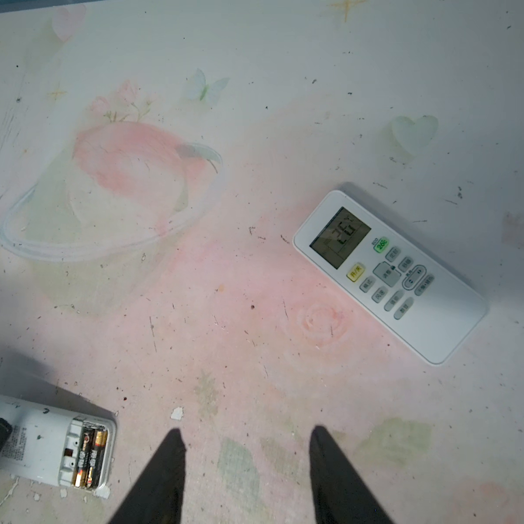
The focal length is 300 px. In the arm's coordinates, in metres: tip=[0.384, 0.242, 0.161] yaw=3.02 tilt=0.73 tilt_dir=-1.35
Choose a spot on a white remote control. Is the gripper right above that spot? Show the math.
White remote control: at (43, 444)
Where the gripper would land: (293, 384)
Gap right in the image ≈ -0.220 m
Gap up in the image ≈ -0.051 m
Image right, in the arm's axes = (cos(yaw), sin(yaw)) = (cos(3.02), sin(3.02)) = (-0.993, 0.121)
Image up, in the arm's axes = (-sin(yaw), cos(yaw)) = (-0.121, -0.993)
Move = gap right * image right + gap up * image up = -0.220 * (-0.993, 0.121) + (-0.051) * (-0.121, -0.993) = (0.225, 0.024) m
Goal = tip + move = (0.384, 0.242) + (0.225, 0.024) = (0.609, 0.266) m
Length of the move = sqrt(0.225^2 + 0.024^2) = 0.226 m
Lined up (within 0.02 m)? 0.226 >= 0.02, so no
